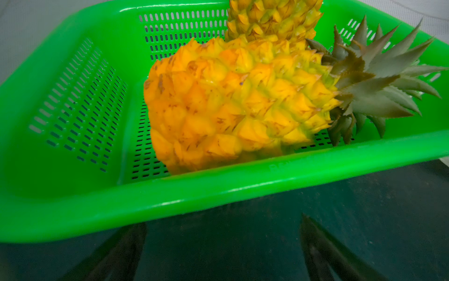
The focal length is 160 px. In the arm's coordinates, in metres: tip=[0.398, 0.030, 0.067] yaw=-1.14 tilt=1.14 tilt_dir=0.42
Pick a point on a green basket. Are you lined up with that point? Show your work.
Green basket: at (219, 187)
Spot straight below the gripper: (222, 224)
Error right in the picture ≈ -0.002 m
Error up in the picture ≈ 0.008 m
Picture right, in the arm's axes = (cos(yaw), sin(yaw)) = (cos(-1.14), sin(-1.14)) = (0.418, -0.909)
Picture up, in the arm's axes = (-sin(yaw), cos(yaw)) = (0.909, 0.418)
Move = error right × picture right + error up × picture up = -0.002 × (0.418, -0.909) + 0.008 × (0.909, 0.418) = (0.006, 0.005) m
New position = tip + move = (0.398, 0.030) + (0.006, 0.005) = (0.404, 0.035) m
Distance to move = √(0.006² + 0.005²) = 0.008 m
Lined up (within 0.02 m)? 0.008 < 0.02, so yes
